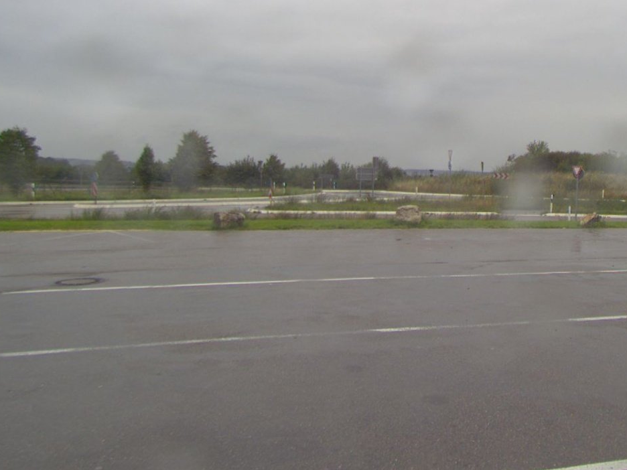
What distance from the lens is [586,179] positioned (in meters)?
56.6

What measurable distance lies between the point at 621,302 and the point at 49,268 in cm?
860

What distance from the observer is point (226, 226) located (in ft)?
60.3

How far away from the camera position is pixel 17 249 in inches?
526

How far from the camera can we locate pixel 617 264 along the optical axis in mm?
11161

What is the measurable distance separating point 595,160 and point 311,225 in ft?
194

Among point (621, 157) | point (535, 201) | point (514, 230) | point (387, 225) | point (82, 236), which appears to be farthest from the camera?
point (621, 157)

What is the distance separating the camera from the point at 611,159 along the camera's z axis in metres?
70.8

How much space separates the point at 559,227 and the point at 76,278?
12.9m

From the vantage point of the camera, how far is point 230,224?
18.6 m

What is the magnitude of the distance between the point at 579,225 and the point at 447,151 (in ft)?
89.6

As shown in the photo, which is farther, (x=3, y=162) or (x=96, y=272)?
(x=3, y=162)

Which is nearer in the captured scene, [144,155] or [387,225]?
[387,225]

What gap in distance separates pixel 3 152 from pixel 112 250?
129 feet

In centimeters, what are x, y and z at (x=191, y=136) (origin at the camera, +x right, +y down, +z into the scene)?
(-1077, -868, 6215)

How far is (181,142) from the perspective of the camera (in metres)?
62.3

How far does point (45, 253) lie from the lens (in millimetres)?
13136

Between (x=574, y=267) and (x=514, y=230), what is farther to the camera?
(x=514, y=230)

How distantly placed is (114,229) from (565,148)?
214ft

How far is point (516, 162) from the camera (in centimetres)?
7504

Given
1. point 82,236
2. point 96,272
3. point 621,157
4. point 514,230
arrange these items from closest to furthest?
point 96,272 → point 82,236 → point 514,230 → point 621,157

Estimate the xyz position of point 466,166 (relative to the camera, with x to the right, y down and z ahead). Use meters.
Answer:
(16.85, -7.22, 70.68)

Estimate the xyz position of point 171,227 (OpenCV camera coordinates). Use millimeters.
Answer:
(-3442, -222, 17370)
